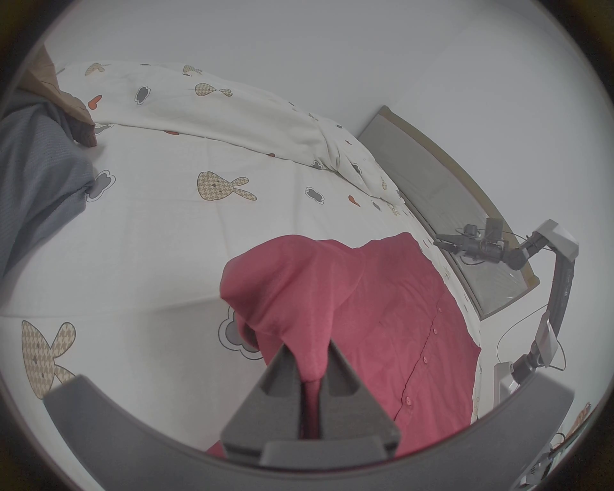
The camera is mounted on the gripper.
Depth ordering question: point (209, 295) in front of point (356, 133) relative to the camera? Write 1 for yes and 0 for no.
1

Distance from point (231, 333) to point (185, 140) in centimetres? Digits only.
31.1

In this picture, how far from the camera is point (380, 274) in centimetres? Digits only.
26.7

